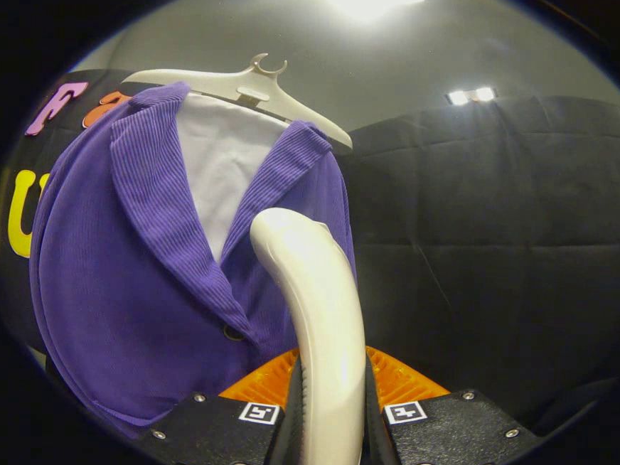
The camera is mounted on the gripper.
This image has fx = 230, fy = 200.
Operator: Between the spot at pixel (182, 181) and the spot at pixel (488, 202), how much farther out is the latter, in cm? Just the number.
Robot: 31.6
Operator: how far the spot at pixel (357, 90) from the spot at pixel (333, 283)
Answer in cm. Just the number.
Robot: 220.7
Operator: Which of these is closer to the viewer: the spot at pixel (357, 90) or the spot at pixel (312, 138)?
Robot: spot at pixel (312, 138)
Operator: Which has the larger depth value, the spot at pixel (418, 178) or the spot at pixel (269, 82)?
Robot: spot at pixel (418, 178)
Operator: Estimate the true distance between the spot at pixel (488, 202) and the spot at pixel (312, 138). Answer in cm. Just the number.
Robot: 51.8
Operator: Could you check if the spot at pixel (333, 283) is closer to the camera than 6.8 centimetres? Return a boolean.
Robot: False
